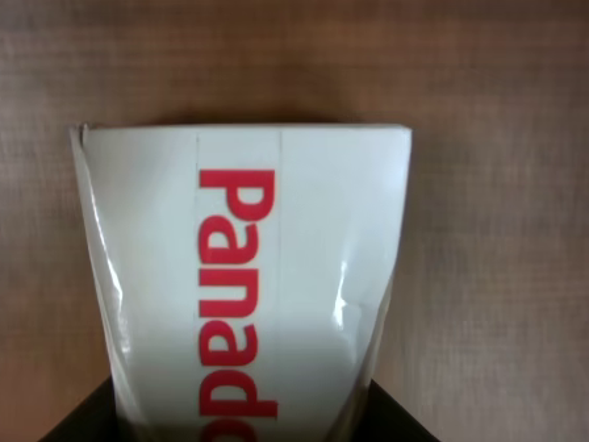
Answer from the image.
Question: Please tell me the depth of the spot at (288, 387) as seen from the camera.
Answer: 2.5 inches, roughly.

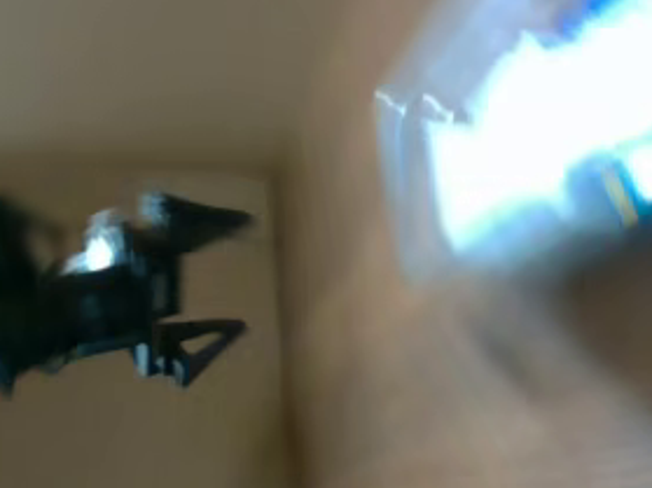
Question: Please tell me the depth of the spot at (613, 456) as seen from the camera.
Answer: 17.4 inches, roughly.

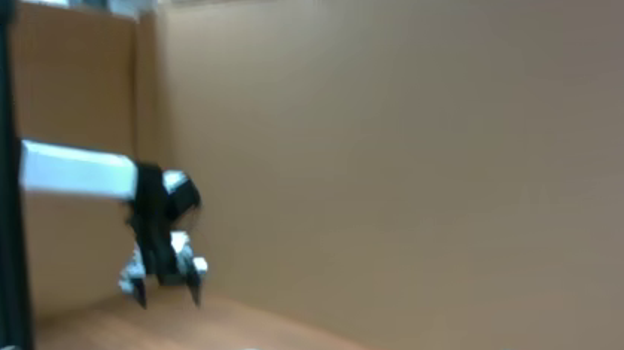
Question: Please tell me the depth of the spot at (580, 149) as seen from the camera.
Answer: 31.2 inches, roughly.

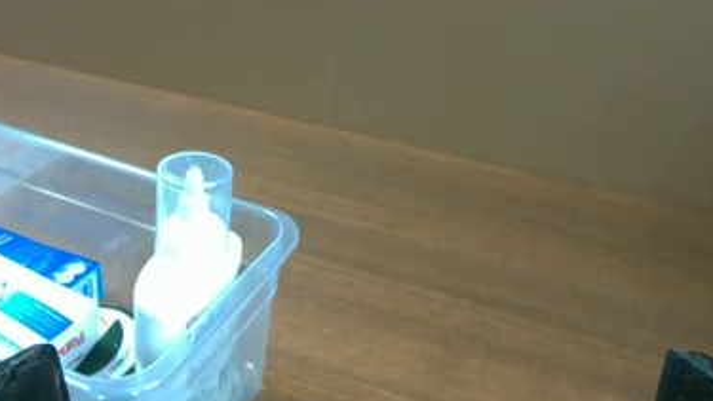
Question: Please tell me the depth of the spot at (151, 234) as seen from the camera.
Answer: 13.4 inches, roughly.

